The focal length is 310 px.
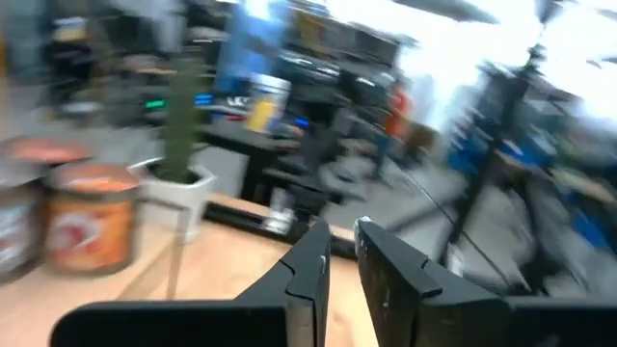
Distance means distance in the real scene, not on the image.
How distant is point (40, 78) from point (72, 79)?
350 mm

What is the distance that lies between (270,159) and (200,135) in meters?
0.481

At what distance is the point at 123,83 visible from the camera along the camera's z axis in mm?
4212

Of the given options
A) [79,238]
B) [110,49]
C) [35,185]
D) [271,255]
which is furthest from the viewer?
[110,49]

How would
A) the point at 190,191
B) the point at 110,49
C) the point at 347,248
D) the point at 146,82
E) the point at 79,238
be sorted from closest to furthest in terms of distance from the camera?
the point at 79,238
the point at 190,191
the point at 347,248
the point at 110,49
the point at 146,82

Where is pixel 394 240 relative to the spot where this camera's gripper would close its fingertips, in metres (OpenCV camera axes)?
(0.013, -0.001, -0.022)

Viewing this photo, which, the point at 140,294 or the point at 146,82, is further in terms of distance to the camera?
the point at 146,82

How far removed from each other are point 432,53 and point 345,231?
12.073 feet

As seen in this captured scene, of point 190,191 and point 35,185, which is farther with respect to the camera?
point 190,191

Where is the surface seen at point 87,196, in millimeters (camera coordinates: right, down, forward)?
(-193, 17, 267)

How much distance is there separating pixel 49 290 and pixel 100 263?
0.132ft

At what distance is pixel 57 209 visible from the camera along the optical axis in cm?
27.3

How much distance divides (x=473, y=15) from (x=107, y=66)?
4.668 meters

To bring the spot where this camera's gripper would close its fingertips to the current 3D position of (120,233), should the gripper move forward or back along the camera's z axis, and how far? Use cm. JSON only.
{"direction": "forward", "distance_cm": 18.3}

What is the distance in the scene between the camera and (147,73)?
14.172ft

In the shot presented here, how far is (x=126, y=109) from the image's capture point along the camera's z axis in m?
4.315

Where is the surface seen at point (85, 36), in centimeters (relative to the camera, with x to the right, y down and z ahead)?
(-283.3, -177.0, 387.9)

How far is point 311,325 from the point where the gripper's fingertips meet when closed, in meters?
0.056

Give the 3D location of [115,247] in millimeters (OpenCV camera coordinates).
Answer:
(-185, 66, 293)

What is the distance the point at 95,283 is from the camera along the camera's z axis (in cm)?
28.2

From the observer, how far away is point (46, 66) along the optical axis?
3863 mm

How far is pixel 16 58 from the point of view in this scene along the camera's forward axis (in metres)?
3.783

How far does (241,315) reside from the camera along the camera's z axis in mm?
35

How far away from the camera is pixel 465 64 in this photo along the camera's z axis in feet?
12.654

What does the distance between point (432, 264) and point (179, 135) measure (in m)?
0.583

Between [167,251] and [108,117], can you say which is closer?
[167,251]

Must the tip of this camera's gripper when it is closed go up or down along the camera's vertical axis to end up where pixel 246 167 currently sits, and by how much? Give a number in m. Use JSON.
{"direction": "up", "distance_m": 0.053}
